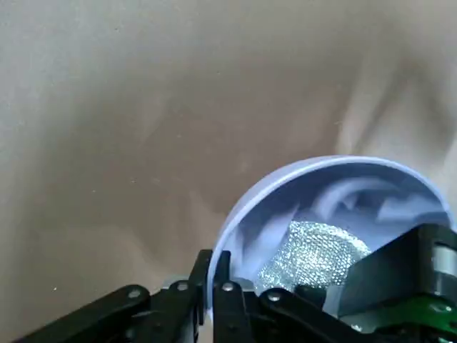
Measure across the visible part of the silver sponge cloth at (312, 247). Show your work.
Real span ≈ 4.2 cm
Edge pixels: (312, 287), (313, 222)
Apparent span = √((313 - 312)² + (287 - 222)²) = 65 px
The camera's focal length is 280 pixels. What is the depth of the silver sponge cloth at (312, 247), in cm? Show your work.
Distance = focal length × real span / apparent span = 280 × 4.2 / 65 = 18.1 cm
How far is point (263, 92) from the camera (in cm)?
16.9
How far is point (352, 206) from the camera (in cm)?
16.2
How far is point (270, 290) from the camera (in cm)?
10.6
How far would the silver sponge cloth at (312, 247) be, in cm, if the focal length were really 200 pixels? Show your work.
Distance = focal length × real span / apparent span = 200 × 4.2 / 65 = 12.9 cm
